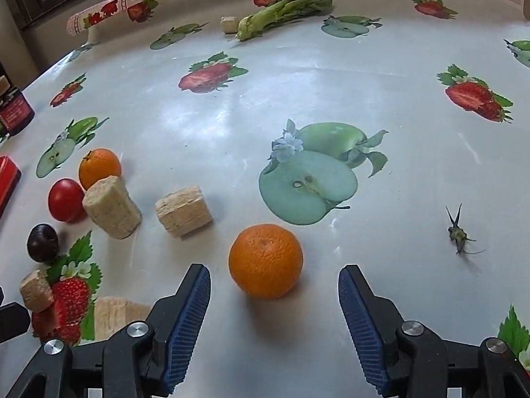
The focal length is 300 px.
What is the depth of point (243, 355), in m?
0.125
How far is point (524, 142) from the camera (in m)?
0.177
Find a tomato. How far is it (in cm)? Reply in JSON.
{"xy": [65, 197], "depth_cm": 17.9}
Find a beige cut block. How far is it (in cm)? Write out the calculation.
Position in the image: (181, 210)
Opposite edges: (174, 192), (191, 231)
Apparent size = √((191 - 174)² + (231 - 192)²) = 43 px
Physical size ≈ 2.4 cm
Distance from the camera = focal length · physical size / apparent size = 300 · 2.4 / 43 = 16.7 cm
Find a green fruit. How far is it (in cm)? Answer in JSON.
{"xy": [309, 184], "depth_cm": 18.3}
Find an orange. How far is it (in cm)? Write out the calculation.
Position in the image: (265, 254)
Opposite edges: (248, 294), (282, 227)
Apparent size = √((282 - 248)² + (294 - 227)²) = 75 px
Physical size ≈ 3.4 cm
Distance from the camera = focal length · physical size / apparent size = 300 · 3.4 / 75 = 13.6 cm
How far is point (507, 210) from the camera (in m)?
0.146
